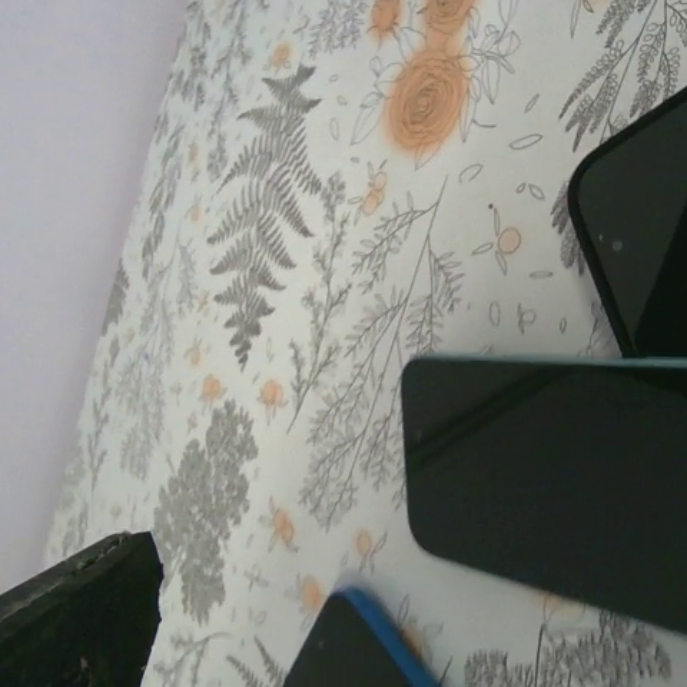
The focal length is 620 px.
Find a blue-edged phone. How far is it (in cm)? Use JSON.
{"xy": [355, 654], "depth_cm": 23.1}
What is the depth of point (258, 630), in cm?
28.9
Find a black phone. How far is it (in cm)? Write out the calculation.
Pixel: (600, 473)
Edges: (662, 626), (669, 362)
Size in pixels = √((669 - 662)² + (626 - 362)²) = 264 px
Actual size ≈ 6.9 cm
Distance from the camera = focal length · actual size / size in pixels = 620 · 6.9 / 264 = 16.2 cm
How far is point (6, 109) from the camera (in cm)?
37.7
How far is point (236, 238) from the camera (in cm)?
33.7
